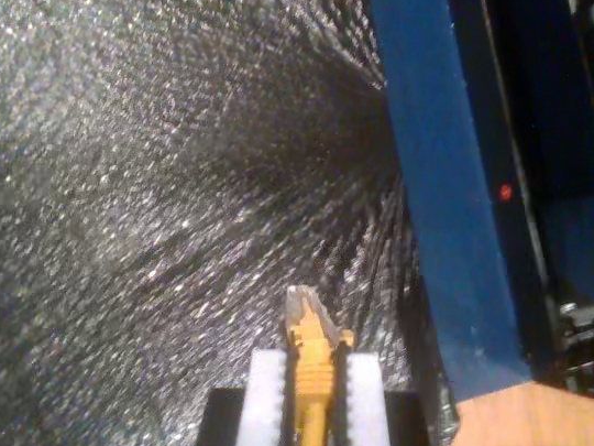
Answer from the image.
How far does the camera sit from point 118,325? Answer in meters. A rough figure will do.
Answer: 0.39 meters
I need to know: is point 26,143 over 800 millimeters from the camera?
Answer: no
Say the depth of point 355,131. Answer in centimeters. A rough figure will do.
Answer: 44 centimeters
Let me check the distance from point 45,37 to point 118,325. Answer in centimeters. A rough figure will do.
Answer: 17 centimeters
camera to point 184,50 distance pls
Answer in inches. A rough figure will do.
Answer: 16 inches
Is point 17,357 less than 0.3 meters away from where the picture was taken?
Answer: no
